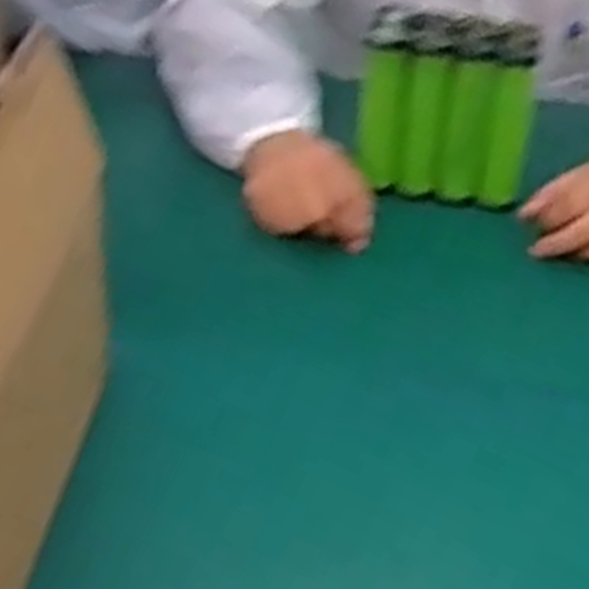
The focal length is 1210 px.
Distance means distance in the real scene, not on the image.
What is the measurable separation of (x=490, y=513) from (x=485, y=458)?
0.122ft

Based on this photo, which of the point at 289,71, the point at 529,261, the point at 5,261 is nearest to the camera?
the point at 5,261

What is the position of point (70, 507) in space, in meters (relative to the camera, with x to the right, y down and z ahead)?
(-0.131, 0.125, 0.708)

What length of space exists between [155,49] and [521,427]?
583 mm

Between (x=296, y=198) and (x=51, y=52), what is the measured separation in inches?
11.31

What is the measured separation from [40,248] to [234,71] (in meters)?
0.459

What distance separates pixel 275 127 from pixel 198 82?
8.7cm

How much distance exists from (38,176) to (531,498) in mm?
373

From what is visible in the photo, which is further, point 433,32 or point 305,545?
point 433,32

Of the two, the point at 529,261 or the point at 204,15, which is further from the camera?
the point at 204,15

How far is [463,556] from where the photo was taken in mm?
745

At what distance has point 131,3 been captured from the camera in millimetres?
1167

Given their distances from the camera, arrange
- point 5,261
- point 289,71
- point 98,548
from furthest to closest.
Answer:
point 289,71 > point 98,548 > point 5,261

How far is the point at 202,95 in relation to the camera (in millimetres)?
1021

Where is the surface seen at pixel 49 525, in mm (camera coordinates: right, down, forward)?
(-141, 133, 698)

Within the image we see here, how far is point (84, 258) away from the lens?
704 mm

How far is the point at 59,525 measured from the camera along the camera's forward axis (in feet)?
2.298

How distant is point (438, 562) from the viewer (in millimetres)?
742

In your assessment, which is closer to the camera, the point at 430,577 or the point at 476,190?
the point at 430,577

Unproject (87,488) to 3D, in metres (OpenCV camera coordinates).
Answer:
(-0.123, 0.115, 0.718)

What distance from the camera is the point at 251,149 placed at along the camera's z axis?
100.2 centimetres

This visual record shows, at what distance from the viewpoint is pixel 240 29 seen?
1.137 metres

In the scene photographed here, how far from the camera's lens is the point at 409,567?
2.428ft
